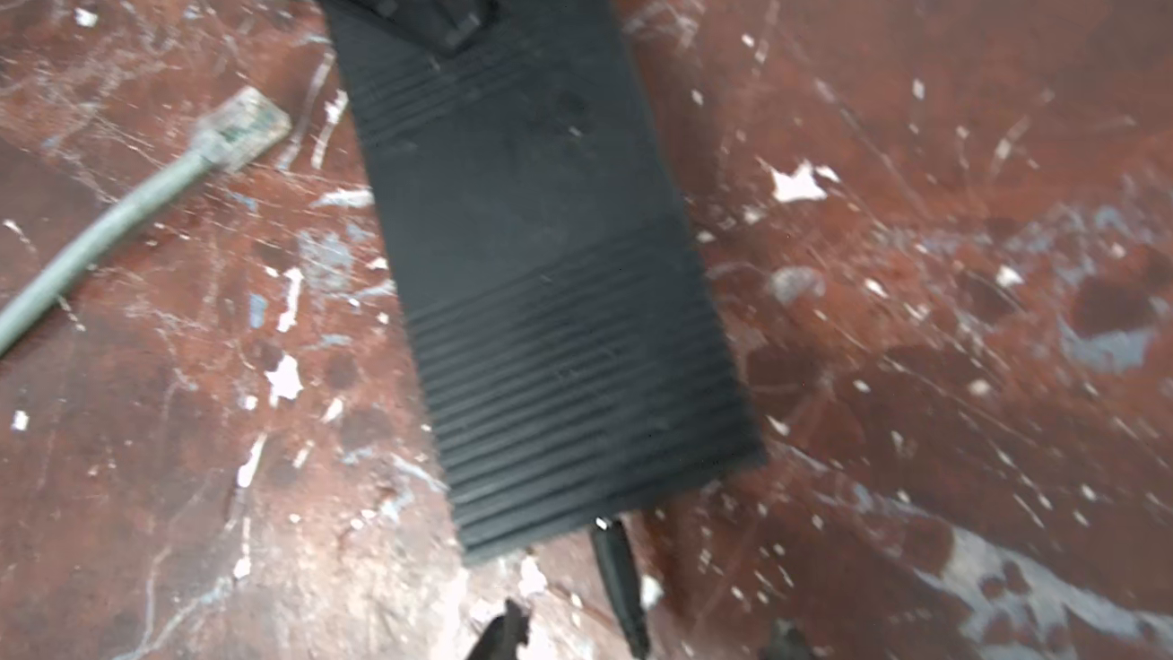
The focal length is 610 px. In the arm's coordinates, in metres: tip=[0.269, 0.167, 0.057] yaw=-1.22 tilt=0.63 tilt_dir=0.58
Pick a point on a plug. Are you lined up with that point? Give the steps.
Plug: pixel (621, 574)
Going straight down, the gripper lands at: (661, 557)
Offset right in the picture ≈ -0.008 m
Offset up in the picture ≈ -0.002 m
Picture right, in the arm's axes = (cos(yaw), sin(yaw)) = (cos(-1.22), sin(-1.22)) = (0.344, -0.939)
Picture up, in the arm's axes = (-sin(yaw), cos(yaw)) = (0.939, 0.344)
Move = offset right × picture right + offset up × picture up = -0.008 × (0.344, -0.939) + (-0.002) × (0.939, 0.344) = (-0.005, 0.007) m
Goal = tip + move = (0.269, 0.167) + (-0.005, 0.007) = (0.264, 0.174) m
Length of the move = √((-0.005)² + 0.007²) = 0.009 m
Lined up (within 0.02 m)? 0.009 < 0.02, so yes
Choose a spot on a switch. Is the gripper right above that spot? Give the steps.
Switch: pixel (540, 242)
Going straight down, the gripper lands at: (661, 557)
Offset right in the picture ≈ -0.022 m
Offset up in the picture ≈ 0.065 m
Picture right, in the arm's axes = (cos(yaw), sin(yaw)) = (cos(-1.22), sin(-1.22)) = (0.344, -0.939)
Picture up, in the arm's axes = (-sin(yaw), cos(yaw)) = (0.939, 0.344)
Move = offset right × picture right + offset up × picture up = -0.022 × (0.344, -0.939) + 0.065 × (0.939, 0.344) = (0.053, 0.043) m
Goal = tip + move = (0.269, 0.167) + (0.053, 0.043) = (0.322, 0.210) m
Length of the move = √(0.053² + 0.043²) = 0.068 m
Lined up (within 0.02 m)? 0.068 ≥ 0.02, so no
